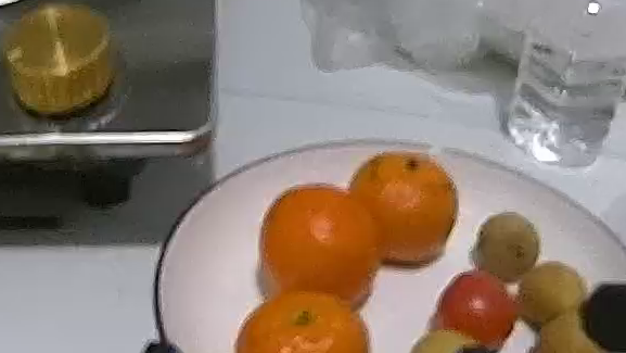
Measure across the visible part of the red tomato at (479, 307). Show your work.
Physical size ~ 2.7 cm
Edges: (442, 291), (514, 322)
Size in the image = sqrt((514 - 442)**2 + (322 - 291)**2) = 78 px
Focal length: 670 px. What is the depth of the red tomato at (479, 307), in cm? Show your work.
Distance from the camera = focal length * physical size / size in the image = 670 * 2.7 / 78 = 23.2 cm
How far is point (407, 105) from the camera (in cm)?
40.0
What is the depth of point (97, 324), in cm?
23.5
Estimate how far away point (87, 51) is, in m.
0.215
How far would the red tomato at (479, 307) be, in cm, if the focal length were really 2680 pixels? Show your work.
Distance from the camera = focal length * physical size / size in the image = 2680 * 2.7 / 78 = 92.8 cm
